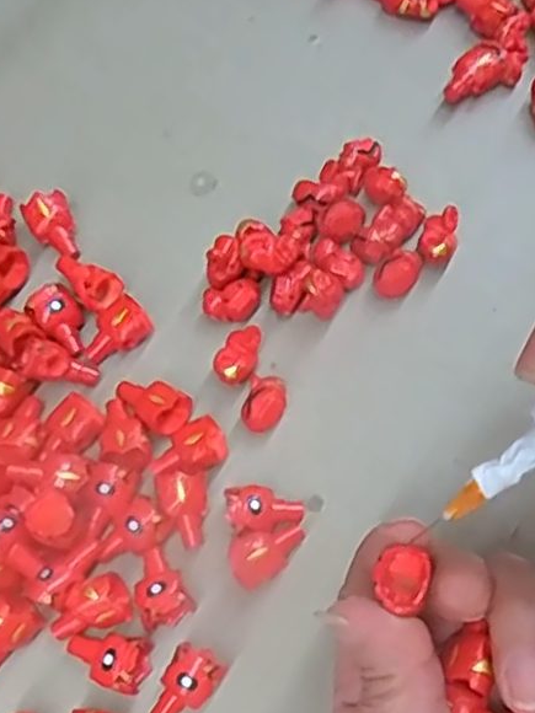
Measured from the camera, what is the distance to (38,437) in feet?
0.91

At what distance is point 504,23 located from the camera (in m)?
0.33

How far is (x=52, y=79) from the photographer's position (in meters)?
0.35

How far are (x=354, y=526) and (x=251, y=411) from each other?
0.05m

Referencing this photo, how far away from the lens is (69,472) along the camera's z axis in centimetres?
26.8

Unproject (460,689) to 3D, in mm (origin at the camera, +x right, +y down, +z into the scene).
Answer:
(51, 88, 205)

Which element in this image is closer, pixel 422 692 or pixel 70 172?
pixel 422 692

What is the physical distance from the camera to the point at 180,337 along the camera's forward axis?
302 millimetres

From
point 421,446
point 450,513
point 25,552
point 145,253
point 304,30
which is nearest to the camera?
point 450,513

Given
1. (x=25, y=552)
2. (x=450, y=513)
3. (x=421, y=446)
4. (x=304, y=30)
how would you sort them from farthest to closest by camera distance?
(x=304, y=30), (x=421, y=446), (x=25, y=552), (x=450, y=513)

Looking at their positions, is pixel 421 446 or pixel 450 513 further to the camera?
pixel 421 446

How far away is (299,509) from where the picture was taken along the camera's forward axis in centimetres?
26.8

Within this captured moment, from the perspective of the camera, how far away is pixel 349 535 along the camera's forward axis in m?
0.27

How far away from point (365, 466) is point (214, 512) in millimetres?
55

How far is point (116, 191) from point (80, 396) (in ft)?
0.29

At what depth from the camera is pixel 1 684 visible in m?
0.26

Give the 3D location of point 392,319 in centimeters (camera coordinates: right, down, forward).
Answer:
(4.8, -1.4, 30.3)

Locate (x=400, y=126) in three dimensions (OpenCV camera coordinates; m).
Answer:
(0.054, -0.092, 0.328)

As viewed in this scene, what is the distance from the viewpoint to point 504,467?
0.18 meters

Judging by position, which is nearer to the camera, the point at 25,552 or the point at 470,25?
the point at 25,552

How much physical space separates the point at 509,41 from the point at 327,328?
0.14m

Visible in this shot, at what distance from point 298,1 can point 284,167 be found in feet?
0.29

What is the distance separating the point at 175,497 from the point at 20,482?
50 mm
